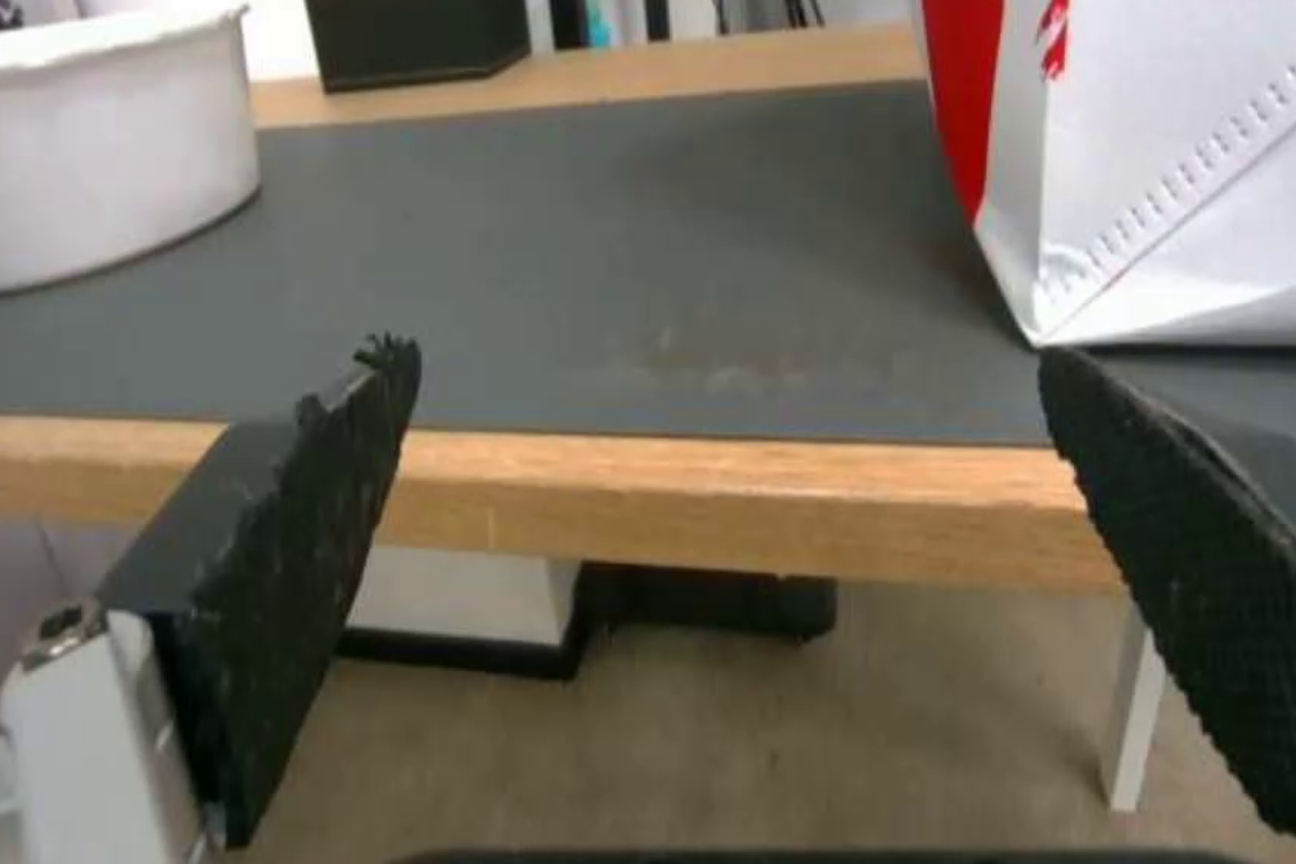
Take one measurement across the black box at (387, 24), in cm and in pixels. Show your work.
Real span: about 22.5 cm
Edges: (313, 35), (524, 4)
Span in pixels = sqrt((524 - 313)^2 + (35 - 4)^2) = 213 px
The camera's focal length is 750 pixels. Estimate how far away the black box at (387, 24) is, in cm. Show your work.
Distance from the camera = focal length * real span / span in pixels = 750 * 22.5 / 213 = 79.2 cm
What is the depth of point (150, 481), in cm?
29.9
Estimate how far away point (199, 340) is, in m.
0.36
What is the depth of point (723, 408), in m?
0.27
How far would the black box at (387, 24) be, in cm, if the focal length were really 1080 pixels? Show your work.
Distance from the camera = focal length * real span / span in pixels = 1080 * 22.5 / 213 = 114.1 cm
